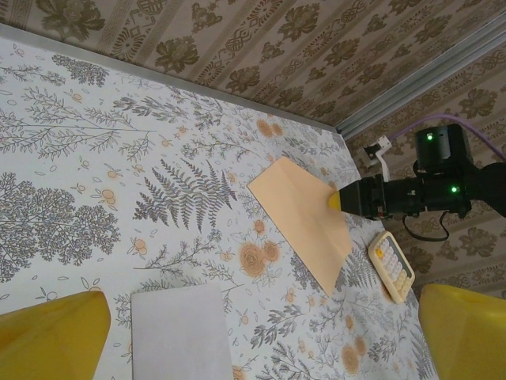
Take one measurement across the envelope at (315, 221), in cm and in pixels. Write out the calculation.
True span ≈ 22.0 cm
Edge pixels: (273, 164), (344, 261)
Span in pixels = √((344 - 273)² + (261 - 164)²) = 120 px
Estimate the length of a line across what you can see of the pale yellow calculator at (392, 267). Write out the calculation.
True span ≈ 12.7 cm
Edge pixels: (376, 238), (407, 293)
Span in pixels = √((407 - 376)² + (293 - 238)²) = 63 px
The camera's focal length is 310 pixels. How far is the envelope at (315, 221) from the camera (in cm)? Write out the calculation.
Depth = focal length × true span / span in pixels = 310 × 22.0 / 120 = 56.8 cm
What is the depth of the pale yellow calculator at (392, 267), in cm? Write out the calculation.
Depth = focal length × true span / span in pixels = 310 × 12.7 / 63 = 62.5 cm
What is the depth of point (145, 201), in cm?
33.8
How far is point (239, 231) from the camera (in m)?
0.415
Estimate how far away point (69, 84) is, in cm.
33.6
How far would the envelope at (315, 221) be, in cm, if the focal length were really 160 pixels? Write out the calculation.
Depth = focal length × true span / span in pixels = 160 × 22.0 / 120 = 29.3 cm
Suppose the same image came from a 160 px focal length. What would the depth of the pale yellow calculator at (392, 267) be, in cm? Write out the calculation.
Depth = focal length × true span / span in pixels = 160 × 12.7 / 63 = 32.3 cm
